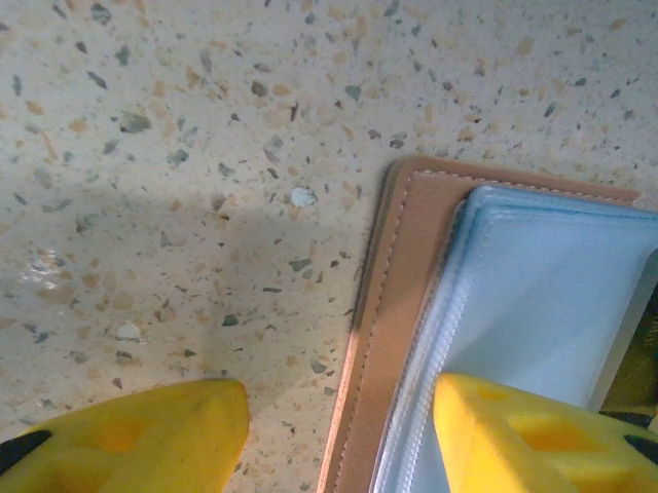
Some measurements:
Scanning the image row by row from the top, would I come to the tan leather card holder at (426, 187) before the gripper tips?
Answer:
Yes.
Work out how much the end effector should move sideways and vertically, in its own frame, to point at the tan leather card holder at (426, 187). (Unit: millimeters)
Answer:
Right: 17 millimeters and up: 48 millimeters.
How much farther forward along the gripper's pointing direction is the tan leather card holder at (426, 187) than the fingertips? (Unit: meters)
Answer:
0.007 meters.
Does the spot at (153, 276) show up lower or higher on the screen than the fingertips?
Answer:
Higher.
